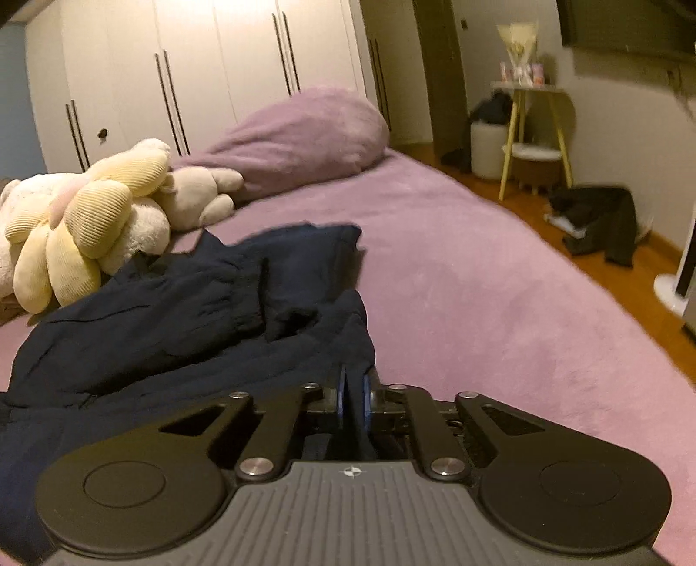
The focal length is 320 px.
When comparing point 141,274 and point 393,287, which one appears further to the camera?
point 141,274

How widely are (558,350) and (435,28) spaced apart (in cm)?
353.0

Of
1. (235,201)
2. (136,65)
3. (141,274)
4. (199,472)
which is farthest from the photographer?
(136,65)

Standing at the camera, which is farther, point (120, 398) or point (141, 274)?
point (141, 274)

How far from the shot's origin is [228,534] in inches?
1.46

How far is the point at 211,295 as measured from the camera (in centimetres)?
28.7

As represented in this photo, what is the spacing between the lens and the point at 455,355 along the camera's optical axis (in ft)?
0.771

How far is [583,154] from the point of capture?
4.540 feet

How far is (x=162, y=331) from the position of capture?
10.43 inches

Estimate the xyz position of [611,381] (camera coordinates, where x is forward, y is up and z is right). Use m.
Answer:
(0.173, -0.062, 0.186)

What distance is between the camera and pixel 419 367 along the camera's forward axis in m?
0.235

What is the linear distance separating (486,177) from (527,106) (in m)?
0.595

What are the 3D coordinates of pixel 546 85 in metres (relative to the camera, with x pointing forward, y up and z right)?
(1.256, 1.142, 1.055)

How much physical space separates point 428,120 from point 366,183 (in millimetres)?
3281

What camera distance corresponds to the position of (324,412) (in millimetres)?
93

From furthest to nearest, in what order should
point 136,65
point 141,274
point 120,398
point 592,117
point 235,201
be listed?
point 136,65 → point 592,117 → point 235,201 → point 141,274 → point 120,398

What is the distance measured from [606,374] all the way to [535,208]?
1.711 meters

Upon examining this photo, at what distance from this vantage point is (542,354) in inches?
8.35

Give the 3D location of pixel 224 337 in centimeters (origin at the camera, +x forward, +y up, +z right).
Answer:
(26.1, -3.6, -10.9)

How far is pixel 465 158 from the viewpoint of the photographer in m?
2.139

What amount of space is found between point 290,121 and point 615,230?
135.2 cm

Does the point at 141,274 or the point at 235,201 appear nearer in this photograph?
the point at 141,274

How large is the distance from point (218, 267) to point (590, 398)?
34.4 cm
